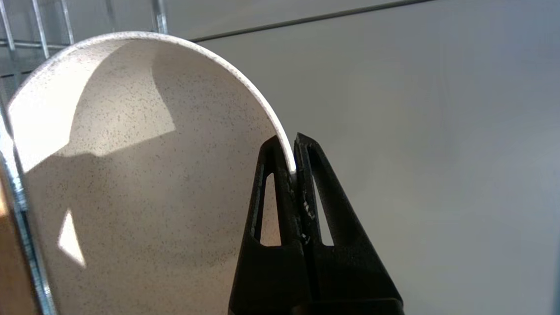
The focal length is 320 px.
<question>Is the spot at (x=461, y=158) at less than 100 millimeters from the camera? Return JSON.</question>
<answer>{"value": false}</answer>
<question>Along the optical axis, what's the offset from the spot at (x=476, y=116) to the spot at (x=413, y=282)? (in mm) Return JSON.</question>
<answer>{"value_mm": 37}</answer>
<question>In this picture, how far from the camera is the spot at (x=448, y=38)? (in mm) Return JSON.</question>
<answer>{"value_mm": 180}</answer>
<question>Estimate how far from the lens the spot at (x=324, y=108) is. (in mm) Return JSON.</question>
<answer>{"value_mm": 218}</answer>
